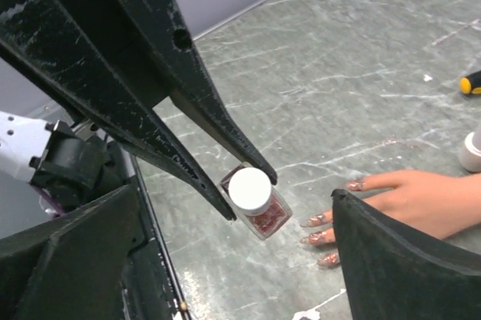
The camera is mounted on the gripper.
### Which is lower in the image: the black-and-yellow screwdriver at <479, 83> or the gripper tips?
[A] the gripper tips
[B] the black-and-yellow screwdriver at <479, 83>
[A] the gripper tips

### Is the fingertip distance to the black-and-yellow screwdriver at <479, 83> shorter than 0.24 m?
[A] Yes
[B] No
[B] No

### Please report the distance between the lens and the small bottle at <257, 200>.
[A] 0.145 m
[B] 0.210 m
[A] 0.145 m

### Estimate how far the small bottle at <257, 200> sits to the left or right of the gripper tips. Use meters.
right: 0.011 m

